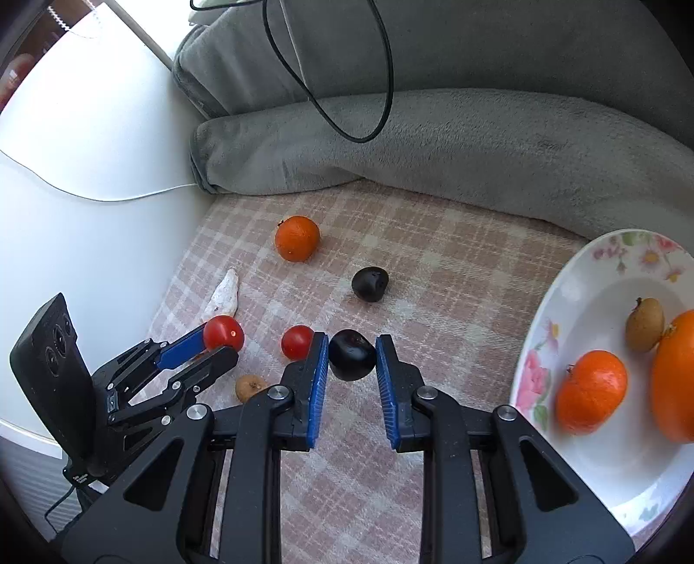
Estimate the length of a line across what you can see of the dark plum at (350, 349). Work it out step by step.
Actual span ≈ 2.5 cm
Opposite edges: (347, 329), (356, 380)
Span in the image = √((356 − 347)² + (380 − 329)²) = 52 px
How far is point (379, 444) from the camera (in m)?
0.133
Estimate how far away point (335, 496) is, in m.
0.124
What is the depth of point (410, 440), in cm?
6.4
